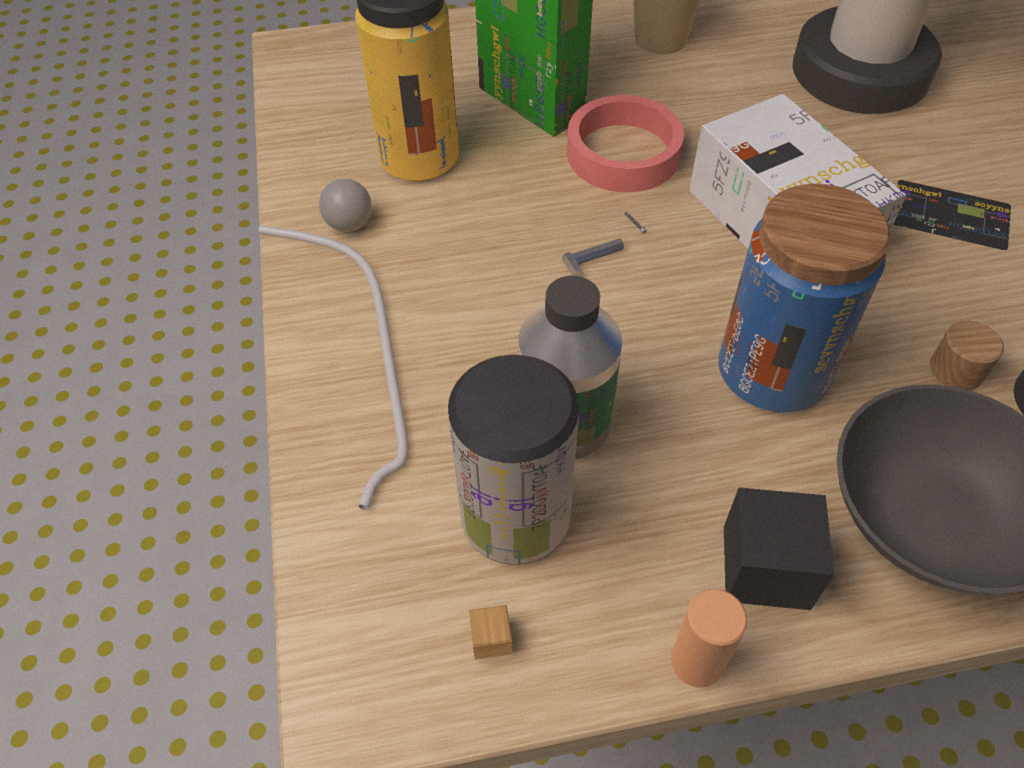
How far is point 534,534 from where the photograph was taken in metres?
0.496

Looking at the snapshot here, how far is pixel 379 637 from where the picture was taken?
503mm

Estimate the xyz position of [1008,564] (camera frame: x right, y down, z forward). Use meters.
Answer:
(0.281, 0.102, 0.509)

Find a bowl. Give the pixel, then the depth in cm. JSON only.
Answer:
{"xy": [939, 485], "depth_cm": 55.1}

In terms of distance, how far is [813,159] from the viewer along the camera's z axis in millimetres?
641

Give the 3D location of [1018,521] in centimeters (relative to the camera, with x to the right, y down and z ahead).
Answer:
(29.7, 8.1, 52.7)

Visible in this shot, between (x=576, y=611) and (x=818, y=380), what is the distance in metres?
0.208

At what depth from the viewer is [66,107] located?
178.3cm

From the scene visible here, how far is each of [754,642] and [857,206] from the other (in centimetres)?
25.1

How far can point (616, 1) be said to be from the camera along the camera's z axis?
88.0 centimetres

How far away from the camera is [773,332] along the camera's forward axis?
528 mm

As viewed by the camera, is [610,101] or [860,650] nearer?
[860,650]

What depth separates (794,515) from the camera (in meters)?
0.491

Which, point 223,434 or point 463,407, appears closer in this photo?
point 463,407

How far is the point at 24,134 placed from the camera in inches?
68.29

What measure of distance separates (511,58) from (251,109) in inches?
46.66

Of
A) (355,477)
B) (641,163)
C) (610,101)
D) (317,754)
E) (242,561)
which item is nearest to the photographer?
(317,754)

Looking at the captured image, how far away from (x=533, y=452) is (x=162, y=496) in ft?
3.190

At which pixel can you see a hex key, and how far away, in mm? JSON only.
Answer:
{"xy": [590, 255], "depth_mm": 667}
